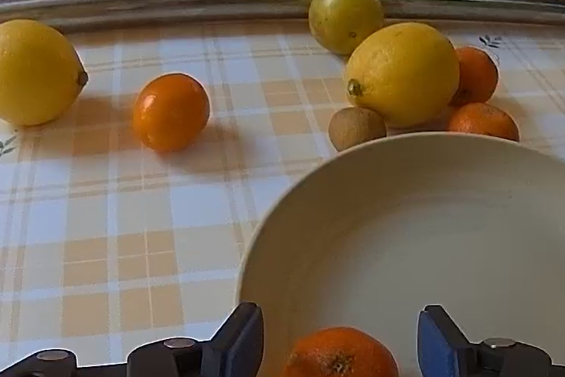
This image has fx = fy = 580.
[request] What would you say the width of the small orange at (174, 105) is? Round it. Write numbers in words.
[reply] four centimetres
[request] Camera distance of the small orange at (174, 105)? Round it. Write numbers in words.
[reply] twenty-six centimetres
